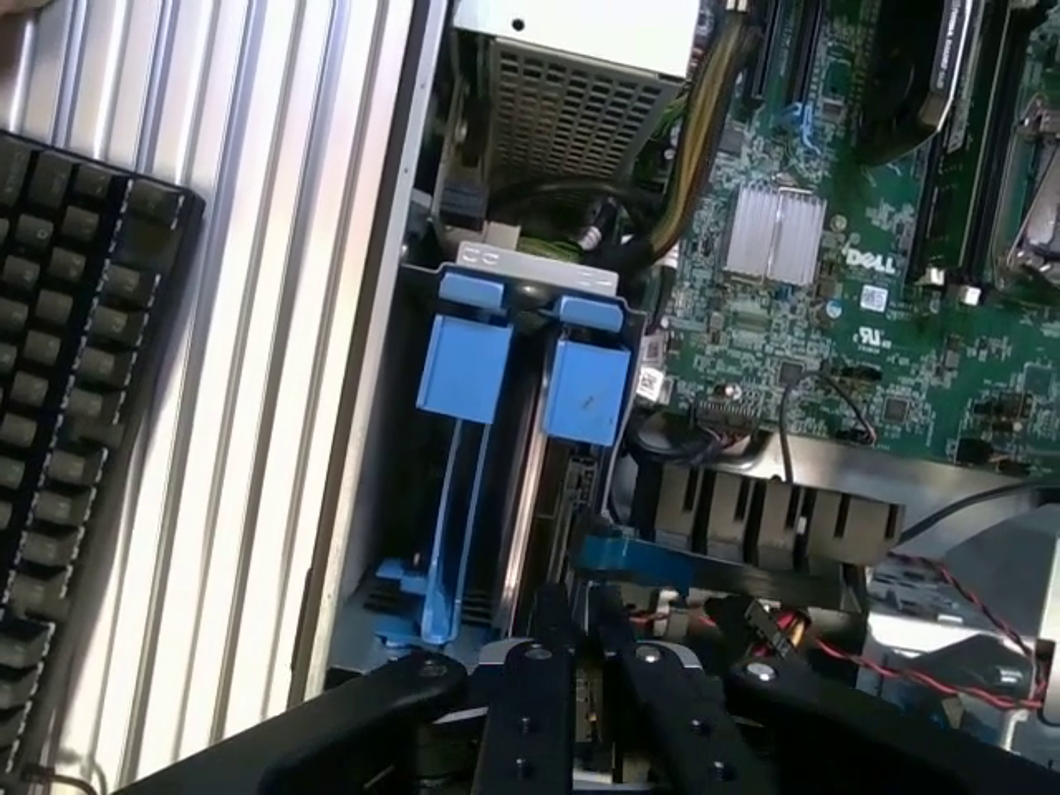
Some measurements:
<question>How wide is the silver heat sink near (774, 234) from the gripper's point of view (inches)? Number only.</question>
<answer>1.8</answer>
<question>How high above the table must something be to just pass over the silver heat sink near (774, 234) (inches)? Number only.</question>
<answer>1.5</answer>
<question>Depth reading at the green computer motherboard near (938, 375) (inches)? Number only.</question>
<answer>13.0</answer>
